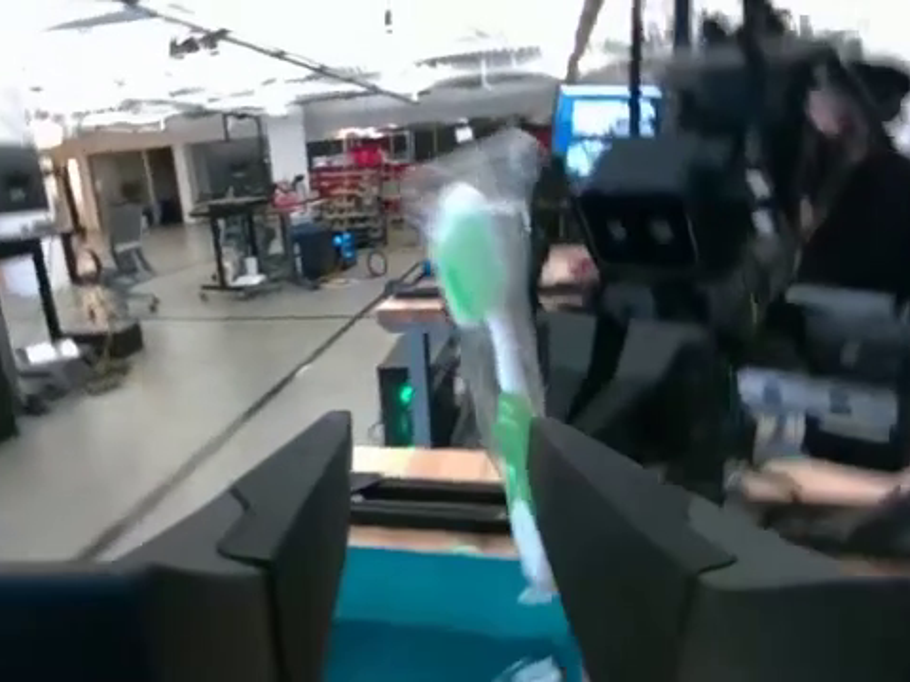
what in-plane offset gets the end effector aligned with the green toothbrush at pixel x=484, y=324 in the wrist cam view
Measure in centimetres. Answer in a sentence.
Slide 1.3 cm to the right and 0.9 cm up.
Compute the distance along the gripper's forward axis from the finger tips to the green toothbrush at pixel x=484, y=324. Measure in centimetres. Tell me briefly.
Roughly 4.7 cm ahead of the tips.
